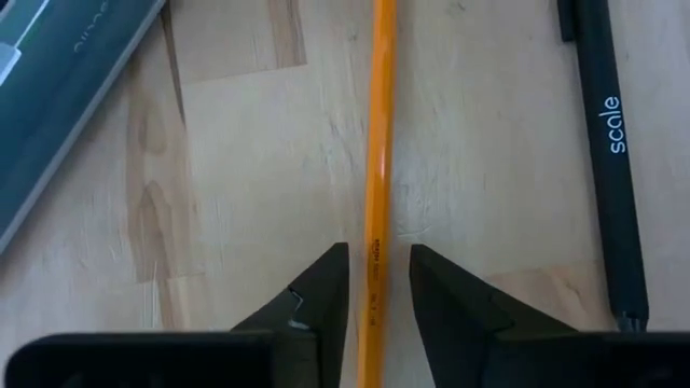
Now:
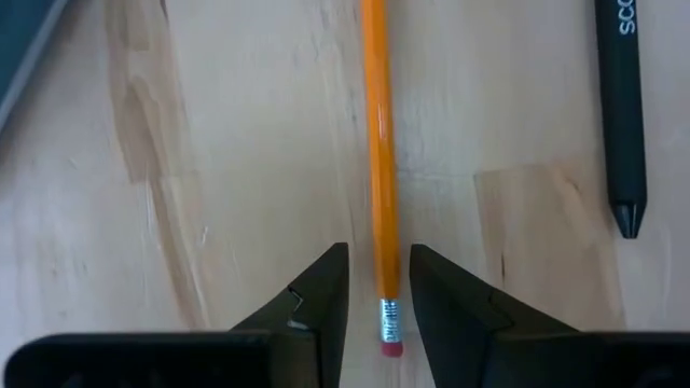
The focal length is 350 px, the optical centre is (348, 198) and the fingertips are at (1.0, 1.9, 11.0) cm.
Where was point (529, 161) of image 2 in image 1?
[529, 266]
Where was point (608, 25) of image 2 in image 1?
[599, 142]
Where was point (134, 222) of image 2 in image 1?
[138, 322]
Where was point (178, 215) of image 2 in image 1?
[183, 315]
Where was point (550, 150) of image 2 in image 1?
[550, 256]
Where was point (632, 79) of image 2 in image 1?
[625, 192]
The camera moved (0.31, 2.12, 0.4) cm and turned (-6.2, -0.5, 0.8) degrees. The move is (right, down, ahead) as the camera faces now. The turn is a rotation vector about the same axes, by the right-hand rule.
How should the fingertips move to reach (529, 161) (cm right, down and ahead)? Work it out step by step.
Match in image 1: (529, 266)
Lens distortion: small
Corrected for the turn = (529, 266) rotated by (6.2, 0.5, -0.8) degrees = (531, 225)
Disparity in y = 225 − 161 = 64 px
Pixels from centre = 225 − 198 = 27 px
Depth = (focal length × move down − pixels from centre × move ahead) / disparity = (350 × 2.12 − 27 × 0.4) / 64 = (742 − 10.8) / 64 = 731.2 / 64 = 11.4 cm
Right of the camera = (x − centre x) × depth / focal length = (529 − 348) × 11.4 / 350 = 5.9 cm
Down from the camera = (y − centre y) × depth / focal length = (161 − 198) × 11.4 / 350 = -1.2 cm
From the fingertips = (right, down, depth) − fingertips = (5.9, -1.2, 11.4) − (1.0, 1.9, 11.0) = (4.9, -3.1, 0.4) cm
Would closing now pinch that exact spot? no
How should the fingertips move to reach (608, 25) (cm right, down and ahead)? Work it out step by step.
Match in image 1: (599, 142)
Lens distortion: small
Corrected for the turn = (599, 142) rotated by (6.2, 0.5, -0.8) degrees = (609, 98)
Disparity in y = 98 − 25 = 73 px
Pixels from centre = 98 − 198 = -100 px
Depth = (focal length × move down − pixels from centre × move ahead) / disparity = (350 × 2.12 − (-100) × 0.4) / 73 = (742 − (-40)) / 73 = 782 / 73 = 10.7 cm
Right of the camera ≈ 8.1 cm
Down from the camera ≈ -5.4 cm
From the fingertips = (right, down, depth) − fingertips = (8.1, -5.4, 10.7) − (1.0, 1.9, 11.0) = (7.1, -7.3, -0.3) cm
Would closing now pinch that exact spot? no
